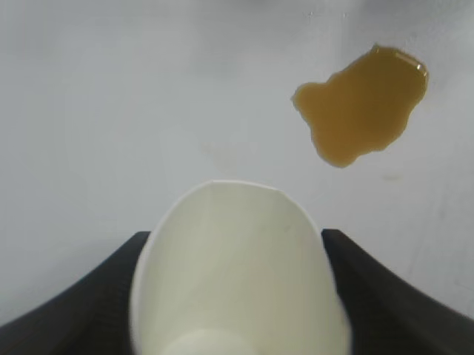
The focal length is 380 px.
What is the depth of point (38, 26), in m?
0.238
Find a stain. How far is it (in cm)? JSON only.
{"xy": [356, 112], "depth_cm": 22.3}
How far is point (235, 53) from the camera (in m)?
0.228
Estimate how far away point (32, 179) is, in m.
0.243
